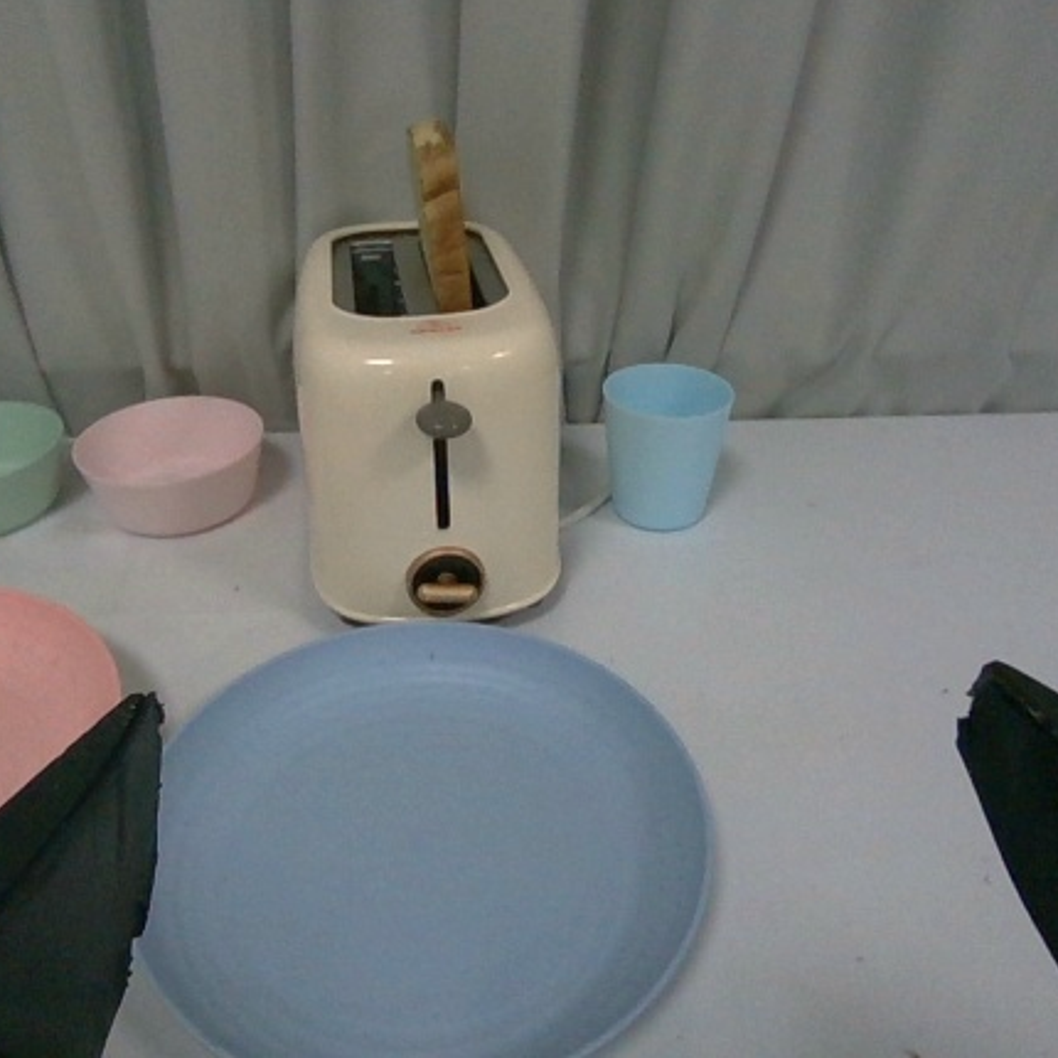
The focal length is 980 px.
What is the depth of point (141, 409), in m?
0.670
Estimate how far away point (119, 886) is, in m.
0.086
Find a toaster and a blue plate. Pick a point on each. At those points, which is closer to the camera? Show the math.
Toaster: pixel (426, 404), depth: about 45.1 cm
Blue plate: pixel (436, 835), depth: about 40.5 cm
Comparison: 40.5 < 45.1
Closer to the camera: blue plate
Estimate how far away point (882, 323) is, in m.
0.677
